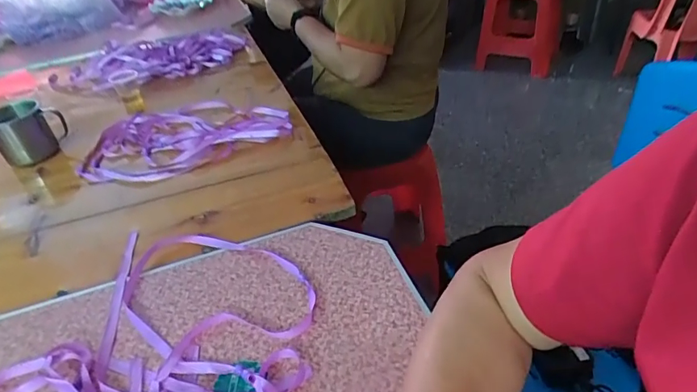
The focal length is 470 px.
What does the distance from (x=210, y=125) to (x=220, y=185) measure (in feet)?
0.651

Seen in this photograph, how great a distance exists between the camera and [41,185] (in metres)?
0.751

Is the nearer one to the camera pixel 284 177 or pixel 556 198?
pixel 284 177

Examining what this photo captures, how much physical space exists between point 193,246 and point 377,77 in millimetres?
597

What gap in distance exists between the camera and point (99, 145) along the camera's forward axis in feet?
2.484

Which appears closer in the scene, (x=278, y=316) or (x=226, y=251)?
(x=278, y=316)

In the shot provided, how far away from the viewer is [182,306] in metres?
0.480

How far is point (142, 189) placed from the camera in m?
0.662

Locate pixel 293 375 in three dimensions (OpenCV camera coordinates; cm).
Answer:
(-4.7, 15.4, 40.4)

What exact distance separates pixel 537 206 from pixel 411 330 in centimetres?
138.3

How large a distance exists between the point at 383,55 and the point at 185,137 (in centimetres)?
40.5

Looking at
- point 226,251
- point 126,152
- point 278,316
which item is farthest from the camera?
point 126,152

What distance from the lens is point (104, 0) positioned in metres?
1.325

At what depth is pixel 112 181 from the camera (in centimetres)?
68.8

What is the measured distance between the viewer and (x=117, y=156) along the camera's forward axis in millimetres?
738

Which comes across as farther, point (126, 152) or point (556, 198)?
point (556, 198)

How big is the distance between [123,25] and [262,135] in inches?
36.22

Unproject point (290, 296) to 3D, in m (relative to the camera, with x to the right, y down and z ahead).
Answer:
(-0.058, 0.102, 0.476)

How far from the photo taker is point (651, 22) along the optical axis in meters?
1.541

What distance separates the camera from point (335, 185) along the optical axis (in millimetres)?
610

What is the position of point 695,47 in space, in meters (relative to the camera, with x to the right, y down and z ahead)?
(1.191, -0.510, 1.611)

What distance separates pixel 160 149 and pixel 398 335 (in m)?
0.506

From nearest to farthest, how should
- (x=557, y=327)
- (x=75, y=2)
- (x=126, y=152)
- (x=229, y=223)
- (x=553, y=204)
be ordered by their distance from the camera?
(x=557, y=327) < (x=229, y=223) < (x=126, y=152) < (x=75, y=2) < (x=553, y=204)
